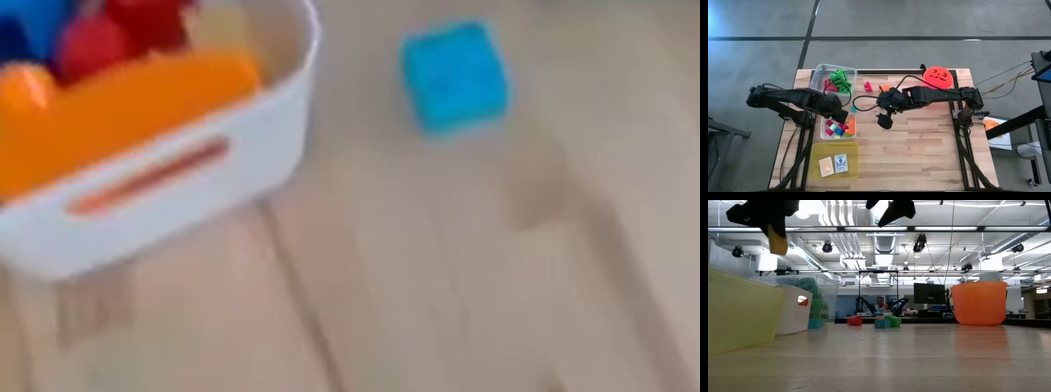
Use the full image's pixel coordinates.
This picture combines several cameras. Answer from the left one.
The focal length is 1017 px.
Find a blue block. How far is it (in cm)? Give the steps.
Position in the image: (456, 73)
Edge pixels: (404, 90), (507, 62)
Span in pixels = √((507 - 404)² + (90 - 62)²) = 107 px
Actual span ≈ 3.9 cm
Distance from the camera = focal length · actual span / span in pixels = 1017 · 3.9 / 107 = 37.1 cm
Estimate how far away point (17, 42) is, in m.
0.363
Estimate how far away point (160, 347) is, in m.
0.371
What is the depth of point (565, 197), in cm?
37.8
